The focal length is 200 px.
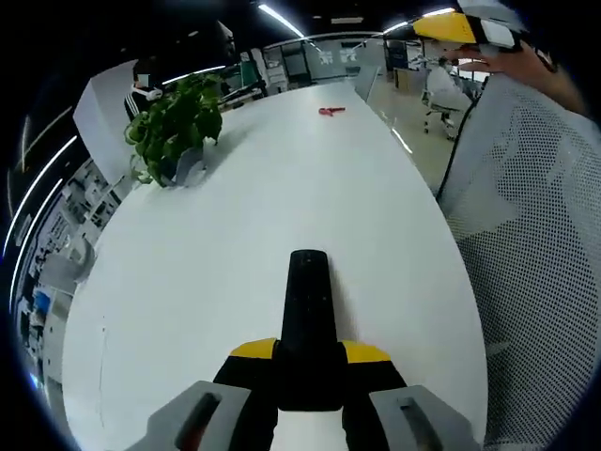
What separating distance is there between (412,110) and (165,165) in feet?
11.52

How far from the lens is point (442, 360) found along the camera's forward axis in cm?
12.0

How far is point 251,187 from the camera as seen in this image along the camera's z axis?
0.34 metres

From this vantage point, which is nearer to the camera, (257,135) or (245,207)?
(245,207)

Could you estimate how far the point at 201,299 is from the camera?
0.21 meters

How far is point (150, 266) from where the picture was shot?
0.895 feet

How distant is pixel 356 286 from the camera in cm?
18.6

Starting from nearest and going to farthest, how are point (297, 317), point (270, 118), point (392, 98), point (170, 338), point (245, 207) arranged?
point (297, 317) → point (170, 338) → point (245, 207) → point (270, 118) → point (392, 98)

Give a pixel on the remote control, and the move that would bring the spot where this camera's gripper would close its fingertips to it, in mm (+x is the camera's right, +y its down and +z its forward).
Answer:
[308, 315], offset (1, -4, -6)

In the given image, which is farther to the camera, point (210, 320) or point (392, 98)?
point (392, 98)

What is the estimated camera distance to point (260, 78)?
124.2 centimetres

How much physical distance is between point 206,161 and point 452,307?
659mm

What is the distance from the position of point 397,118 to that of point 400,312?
10.099 ft

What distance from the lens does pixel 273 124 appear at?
0.57 m

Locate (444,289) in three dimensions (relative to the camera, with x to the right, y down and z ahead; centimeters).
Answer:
(13.1, 4.7, 15.8)

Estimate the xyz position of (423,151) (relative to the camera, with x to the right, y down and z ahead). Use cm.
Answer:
(116.9, -93.6, 168.0)

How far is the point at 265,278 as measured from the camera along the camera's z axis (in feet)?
0.70

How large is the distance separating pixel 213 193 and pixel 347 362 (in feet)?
1.27
